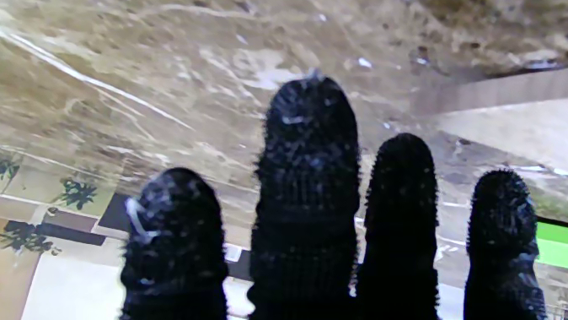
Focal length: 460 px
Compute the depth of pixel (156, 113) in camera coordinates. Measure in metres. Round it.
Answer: The z-distance from the camera to pixel (156, 113) is 0.22 metres.
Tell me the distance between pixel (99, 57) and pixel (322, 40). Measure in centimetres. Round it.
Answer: Taking depth into account, pixel (99, 57) and pixel (322, 40) are 10 centimetres apart.
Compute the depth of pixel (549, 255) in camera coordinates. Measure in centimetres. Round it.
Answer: Seen from the camera, pixel (549, 255) lies at a depth of 21 centimetres.
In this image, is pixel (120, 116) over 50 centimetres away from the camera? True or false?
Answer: False.
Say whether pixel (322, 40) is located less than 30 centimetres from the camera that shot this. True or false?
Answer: True.
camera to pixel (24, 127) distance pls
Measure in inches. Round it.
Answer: Pixel (24, 127) is at a depth of 13 inches.
